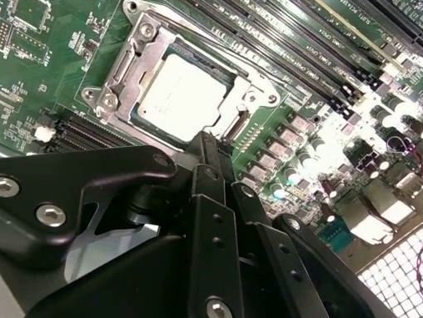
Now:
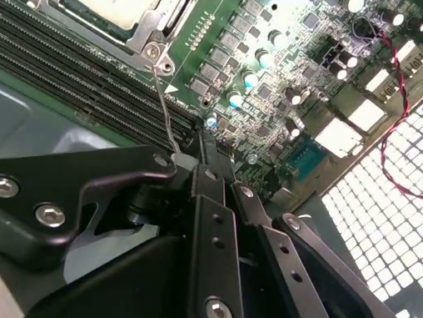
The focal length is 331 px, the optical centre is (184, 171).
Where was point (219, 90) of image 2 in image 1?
[263, 182]
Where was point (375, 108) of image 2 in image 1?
[404, 207]
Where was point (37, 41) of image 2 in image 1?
[105, 146]
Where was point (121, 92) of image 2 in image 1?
hidden
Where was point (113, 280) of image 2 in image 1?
on the gripper
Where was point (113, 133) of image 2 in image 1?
hidden
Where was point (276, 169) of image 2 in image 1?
hidden
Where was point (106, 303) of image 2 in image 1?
on the gripper
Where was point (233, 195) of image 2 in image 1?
on the gripper
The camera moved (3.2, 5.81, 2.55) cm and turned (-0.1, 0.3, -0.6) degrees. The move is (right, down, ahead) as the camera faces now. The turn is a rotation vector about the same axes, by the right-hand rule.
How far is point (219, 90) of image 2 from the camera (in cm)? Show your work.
In image 1: (263, 182)
Lens distortion: small
Corrected for the turn = (263, 182) rotated by (0.1, -0.3, 0.6) degrees = (261, 182)
Disparity in y = 182 - 90 = 92 px
Pixels from centre = 182 - 171 = 11 px
Depth = (focal length · move down - pixels from centre · move ahead) / disparity = (331 · 5.81 - 11 · 2.55) / 92 = (1923.11 - 28.05) / 92 = 1895.06 / 92 = 20.6 cm
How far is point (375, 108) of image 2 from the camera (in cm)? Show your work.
In image 1: (404, 207)
Lens distortion: small
Corrected for the turn = (404, 207) rotated by (0.1, -0.3, 0.6) degrees = (401, 209)
Disparity in y = 209 - 108 = 101 px
Pixels from centre = 209 - 171 = 38 px
Depth = (focal length · move down - pixels from centre · move ahead) / disparity = (331 · 5.81 - 38 · 2.55) / 101 = (1923.11 - 96.9) / 101 = 1826.21 / 101 = 18.1 cm
